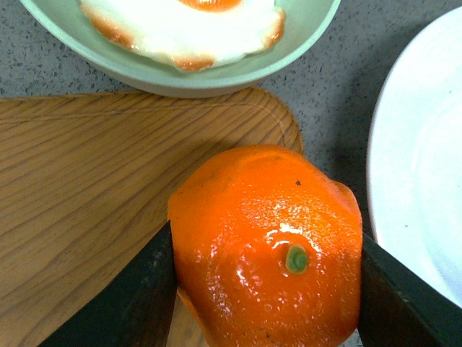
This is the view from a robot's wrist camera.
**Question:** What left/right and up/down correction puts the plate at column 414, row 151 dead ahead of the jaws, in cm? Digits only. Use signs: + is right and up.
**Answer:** [+9, +0]

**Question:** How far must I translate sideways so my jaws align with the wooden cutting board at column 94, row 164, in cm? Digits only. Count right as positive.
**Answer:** -7

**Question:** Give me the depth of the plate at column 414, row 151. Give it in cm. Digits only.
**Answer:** 15

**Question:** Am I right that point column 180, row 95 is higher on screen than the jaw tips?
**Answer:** yes

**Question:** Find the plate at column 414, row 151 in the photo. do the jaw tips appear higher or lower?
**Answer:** lower

